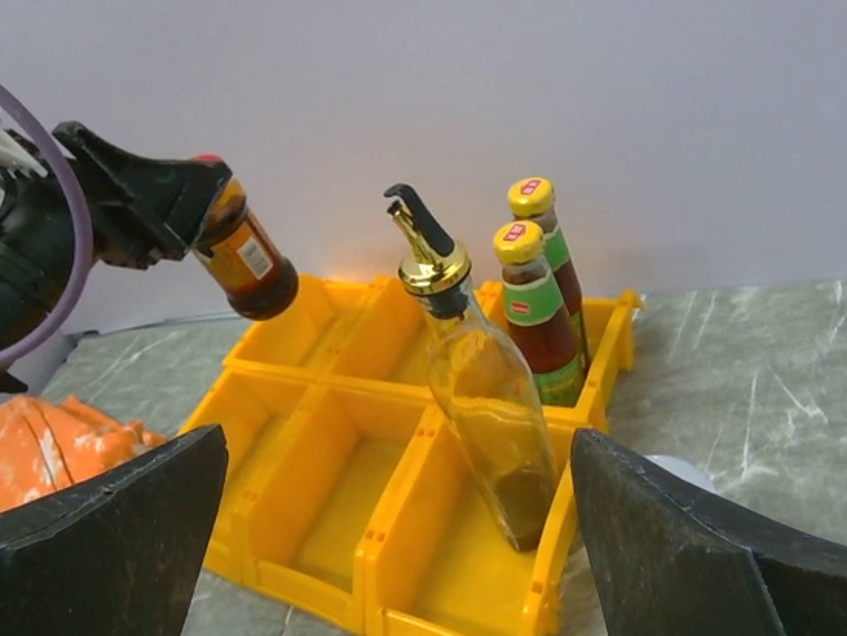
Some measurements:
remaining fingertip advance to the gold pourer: 135 millimetres
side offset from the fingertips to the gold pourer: 15 millimetres right
